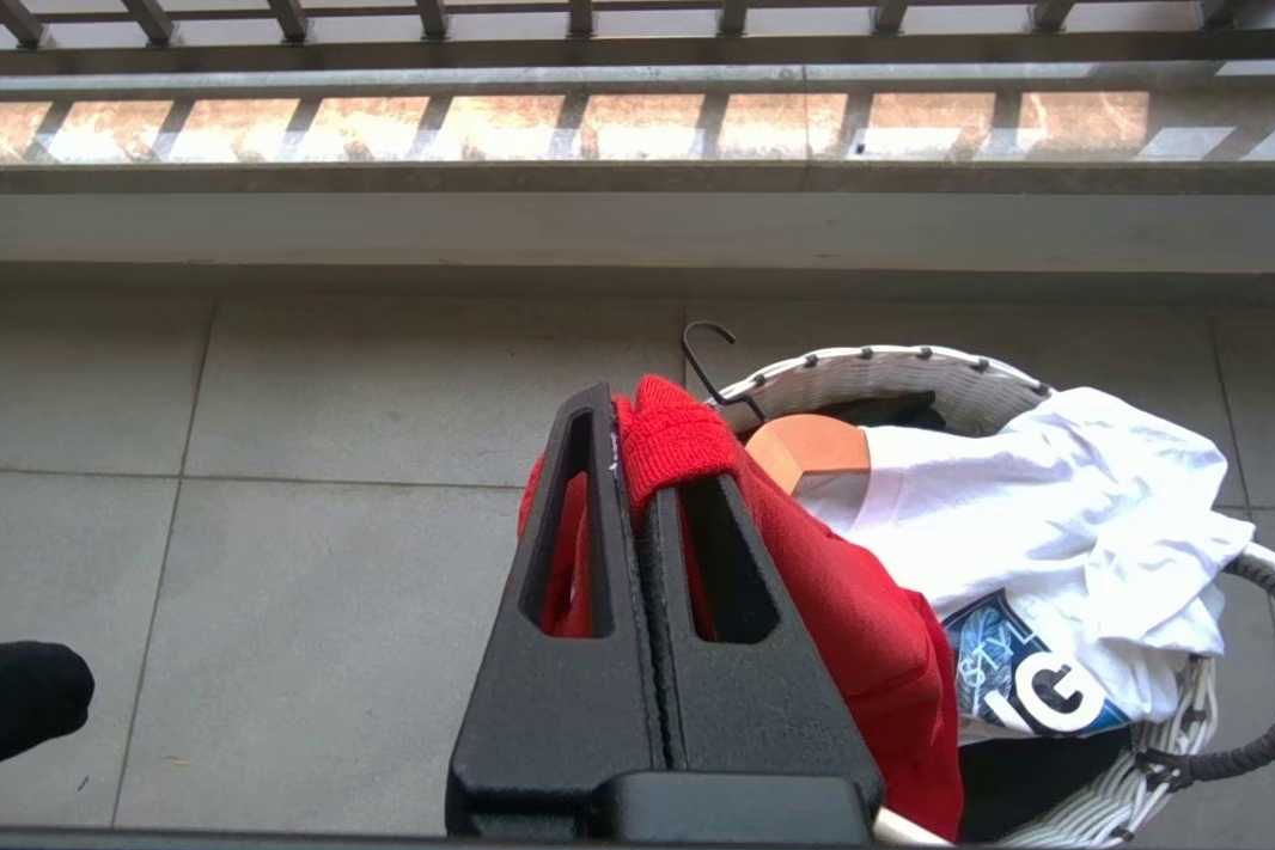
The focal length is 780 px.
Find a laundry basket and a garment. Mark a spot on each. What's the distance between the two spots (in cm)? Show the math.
Laundry basket: pixel (987, 392), depth ~ 55.6 cm
Garment: pixel (1045, 524), depth ~ 48.9 cm
Gap across the image ~ 8.7 cm
Depth gap = 55.6 - 48.9 = 6.7 cm
Total distance = sqrt(gap across the image**2 + depth gap**2) = sqrt(8.7**2 + 6.7**2) = 11.0 cm
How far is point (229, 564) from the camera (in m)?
0.908
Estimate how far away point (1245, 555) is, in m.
0.454
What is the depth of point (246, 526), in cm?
91.9
